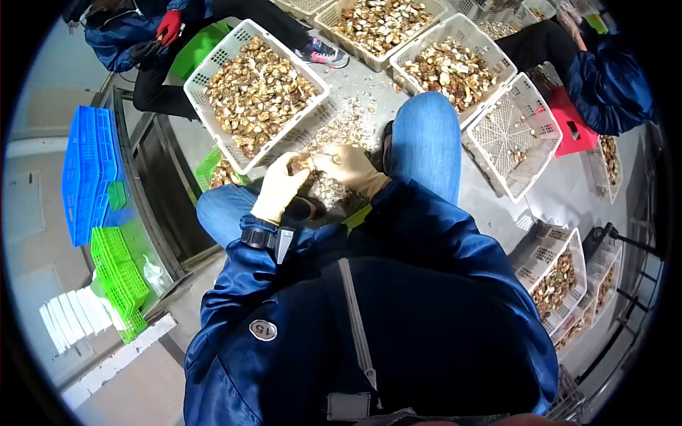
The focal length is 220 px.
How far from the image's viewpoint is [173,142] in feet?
2.828

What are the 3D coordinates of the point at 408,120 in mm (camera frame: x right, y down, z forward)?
(134, -155, 362)

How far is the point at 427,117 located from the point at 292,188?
27.8 centimetres

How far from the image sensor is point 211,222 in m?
0.452

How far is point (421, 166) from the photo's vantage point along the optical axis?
1.185 feet

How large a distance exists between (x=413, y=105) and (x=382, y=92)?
0.509 metres

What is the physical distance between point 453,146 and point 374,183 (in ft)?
0.528

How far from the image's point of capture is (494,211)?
0.763 metres

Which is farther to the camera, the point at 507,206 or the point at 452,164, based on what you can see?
the point at 507,206

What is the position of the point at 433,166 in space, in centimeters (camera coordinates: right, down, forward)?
(17.2, -6.8, 35.2)

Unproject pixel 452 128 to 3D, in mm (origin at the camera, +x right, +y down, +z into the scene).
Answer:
(206, -136, 328)

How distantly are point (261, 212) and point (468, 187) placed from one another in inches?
31.20

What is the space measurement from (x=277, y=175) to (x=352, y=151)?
5.82 inches

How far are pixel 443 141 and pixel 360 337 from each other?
1.074 ft

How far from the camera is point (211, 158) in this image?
83.6 cm

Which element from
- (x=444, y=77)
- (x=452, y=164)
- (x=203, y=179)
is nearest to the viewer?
(x=452, y=164)

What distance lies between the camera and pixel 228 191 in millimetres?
481

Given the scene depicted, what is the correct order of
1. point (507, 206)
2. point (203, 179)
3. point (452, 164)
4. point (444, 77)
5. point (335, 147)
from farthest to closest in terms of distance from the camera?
point (203, 179)
point (507, 206)
point (444, 77)
point (335, 147)
point (452, 164)

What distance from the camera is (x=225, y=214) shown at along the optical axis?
1.470 feet

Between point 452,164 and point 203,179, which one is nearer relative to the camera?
point 452,164

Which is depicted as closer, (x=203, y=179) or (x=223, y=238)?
(x=223, y=238)

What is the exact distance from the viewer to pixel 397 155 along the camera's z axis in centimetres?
41.1

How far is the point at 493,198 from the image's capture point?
0.756m
